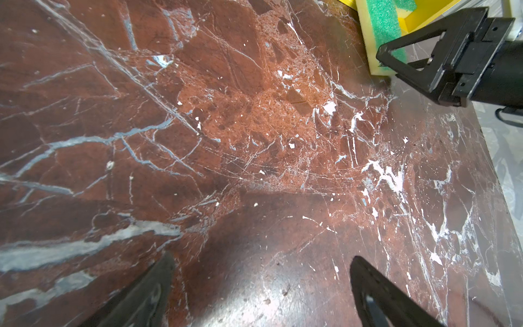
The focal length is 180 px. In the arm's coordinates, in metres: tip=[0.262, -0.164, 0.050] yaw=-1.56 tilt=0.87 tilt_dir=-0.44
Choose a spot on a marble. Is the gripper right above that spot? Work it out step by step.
Marble: pixel (204, 132)
Going straight down, the gripper lands at: (233, 254)
Offset right in the picture ≈ -0.028 m
Offset up in the picture ≈ 0.081 m
Picture right, in the arm's axes = (cos(yaw), sin(yaw)) = (cos(-1.56), sin(-1.56)) = (0.011, -1.000)
Picture up, in the arm's axes = (-sin(yaw), cos(yaw)) = (1.000, 0.011)
Move = offset right × picture right + offset up × picture up = -0.028 × (0.011, -1.000) + 0.081 × (1.000, 0.011) = (0.081, 0.029) m
New position = tip + move = (0.262, -0.164) + (0.081, 0.029) = (0.343, -0.135) m
Length of the move = √(0.081² + 0.029²) = 0.086 m
Lined up (within 0.02 m)? 0.086 ≥ 0.02, so no
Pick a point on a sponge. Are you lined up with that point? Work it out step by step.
Sponge: pixel (376, 11)
Going straight down, the gripper lands at: (233, 254)
Offset right in the picture ≈ 0.195 m
Offset up in the picture ≈ 0.298 m
Picture right, in the arm's axes = (cos(yaw), sin(yaw)) = (cos(-1.56), sin(-1.56)) = (0.011, -1.000)
Picture up, in the arm's axes = (-sin(yaw), cos(yaw)) = (1.000, 0.011)
Move = offset right × picture right + offset up × picture up = 0.195 × (0.011, -1.000) + 0.298 × (1.000, 0.011) = (0.300, -0.192) m
New position = tip + move = (0.262, -0.164) + (0.300, -0.192) = (0.562, -0.356) m
Length of the move = √(0.300² + (-0.192)²) = 0.356 m
Lined up (within 0.02 m)? 0.356 ≥ 0.02, so no
